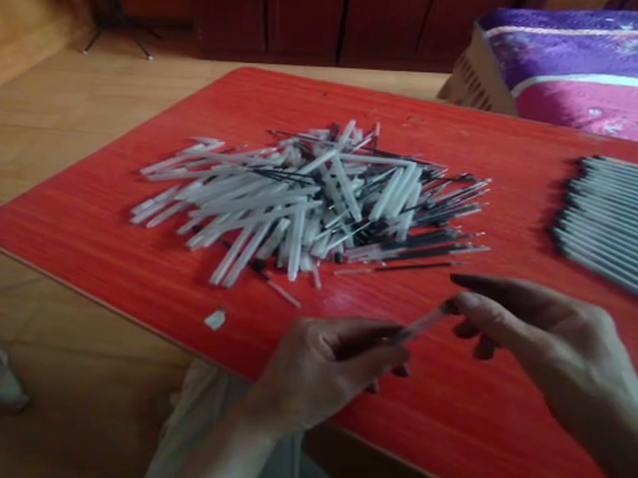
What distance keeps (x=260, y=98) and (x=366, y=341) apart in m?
0.490

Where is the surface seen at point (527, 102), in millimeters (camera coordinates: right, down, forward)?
(555, -475, 1090)

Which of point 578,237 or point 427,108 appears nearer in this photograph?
point 578,237

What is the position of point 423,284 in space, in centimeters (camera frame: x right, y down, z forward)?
(9.2, 4.8, 42.5)

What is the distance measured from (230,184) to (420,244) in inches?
8.51

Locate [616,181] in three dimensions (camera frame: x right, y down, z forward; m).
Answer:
(0.342, -0.094, 0.521)

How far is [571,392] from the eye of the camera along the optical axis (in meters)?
0.269

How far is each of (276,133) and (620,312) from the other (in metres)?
0.423

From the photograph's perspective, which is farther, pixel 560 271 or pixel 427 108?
pixel 427 108

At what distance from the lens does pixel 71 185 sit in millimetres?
475

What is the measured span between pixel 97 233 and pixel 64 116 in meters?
1.665

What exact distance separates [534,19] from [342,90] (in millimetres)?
1108

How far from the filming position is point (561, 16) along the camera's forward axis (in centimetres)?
129.4

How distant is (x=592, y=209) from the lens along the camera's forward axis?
488 millimetres

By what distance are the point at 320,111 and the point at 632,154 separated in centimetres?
41.3

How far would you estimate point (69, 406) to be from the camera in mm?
1065

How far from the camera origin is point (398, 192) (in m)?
0.469

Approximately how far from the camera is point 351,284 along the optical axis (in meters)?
0.416

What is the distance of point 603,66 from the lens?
1.096 meters

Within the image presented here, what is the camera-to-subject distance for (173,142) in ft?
1.741
